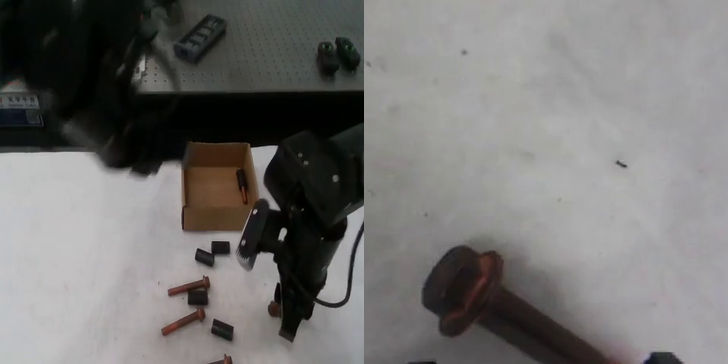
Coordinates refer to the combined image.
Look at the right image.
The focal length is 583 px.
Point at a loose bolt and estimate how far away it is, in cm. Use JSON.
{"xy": [520, 325], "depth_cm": 14.3}
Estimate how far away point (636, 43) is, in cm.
14.0
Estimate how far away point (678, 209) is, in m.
0.152
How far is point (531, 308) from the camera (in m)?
0.147
